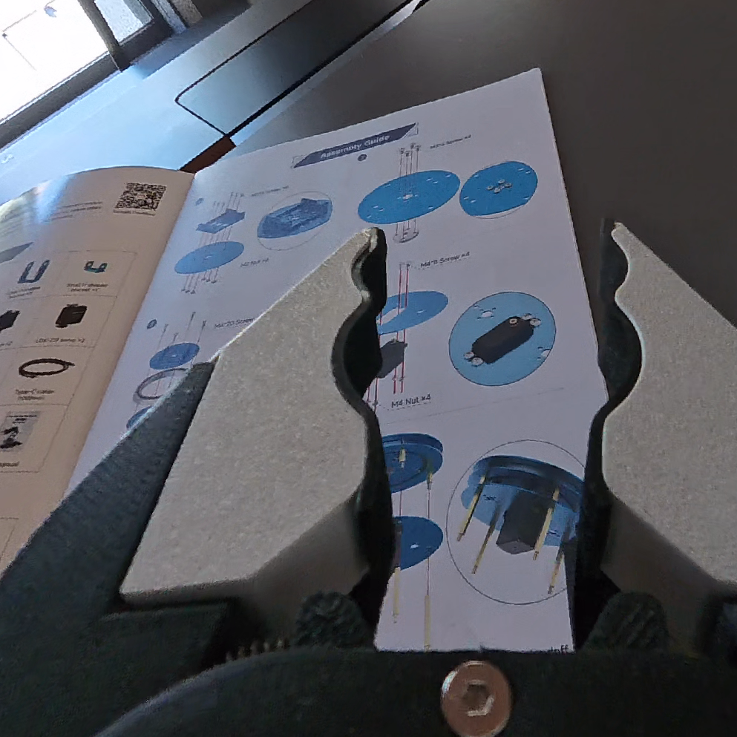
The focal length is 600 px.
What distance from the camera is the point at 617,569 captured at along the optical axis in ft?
0.237

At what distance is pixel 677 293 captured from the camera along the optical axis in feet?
0.317

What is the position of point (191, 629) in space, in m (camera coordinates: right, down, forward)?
(-0.016, 0.025, 0.068)

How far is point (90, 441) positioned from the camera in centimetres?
27.7

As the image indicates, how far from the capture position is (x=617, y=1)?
0.288m

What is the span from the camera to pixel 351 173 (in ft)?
1.001

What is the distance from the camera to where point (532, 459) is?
0.605 ft

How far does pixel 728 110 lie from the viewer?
21.5cm

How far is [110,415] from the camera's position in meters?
0.280

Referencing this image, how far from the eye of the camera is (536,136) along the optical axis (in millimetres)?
259
